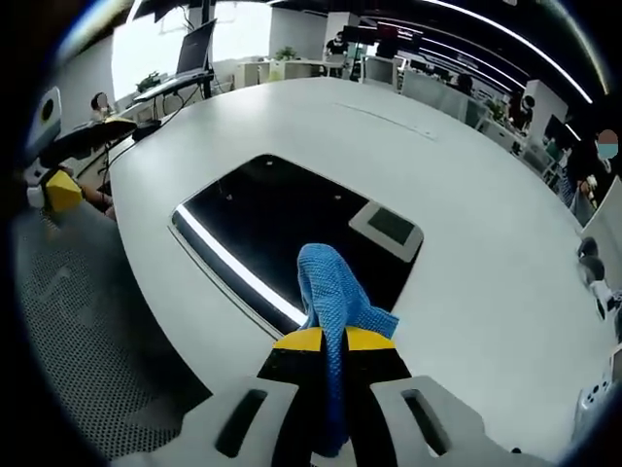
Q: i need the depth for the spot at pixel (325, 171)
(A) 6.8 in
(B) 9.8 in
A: B
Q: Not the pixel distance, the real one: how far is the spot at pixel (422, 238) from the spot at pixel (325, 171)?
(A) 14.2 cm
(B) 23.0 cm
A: A
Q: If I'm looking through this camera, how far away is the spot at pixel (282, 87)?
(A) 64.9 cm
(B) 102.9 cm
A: A
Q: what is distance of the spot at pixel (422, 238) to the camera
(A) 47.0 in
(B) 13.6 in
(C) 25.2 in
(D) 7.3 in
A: D
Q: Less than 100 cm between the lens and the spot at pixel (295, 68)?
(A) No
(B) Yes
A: A
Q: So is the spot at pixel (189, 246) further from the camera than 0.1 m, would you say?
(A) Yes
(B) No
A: A
